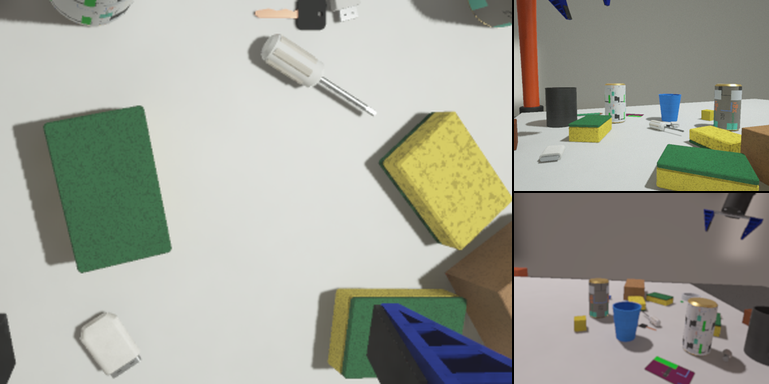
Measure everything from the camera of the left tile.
Checking the plug at (110,344) against the key, the one nearer my gripper is the plug.
I need to move sideways to line up with the screwdriver, and the move is 9 centimetres right.
For alignment with the sponge at (108,188), the direction of travel is left.
To be level with the sponge at (108,188), the gripper must still advance 23 centimetres.
